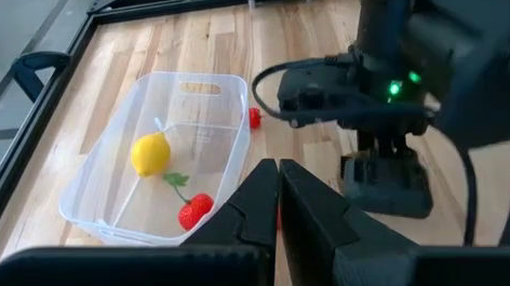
<question>Which of the lemon seen at (151, 153) or the strawberry seen at (195, 209) survives longer if the picture is cropped downward from its top?</question>
<answer>The strawberry.</answer>
<question>Viewing the camera frame through a mirror by mistake, on which side of the gripper would the lemon seen at (151, 153) seem to be, right or left?</question>
<answer>Right.</answer>
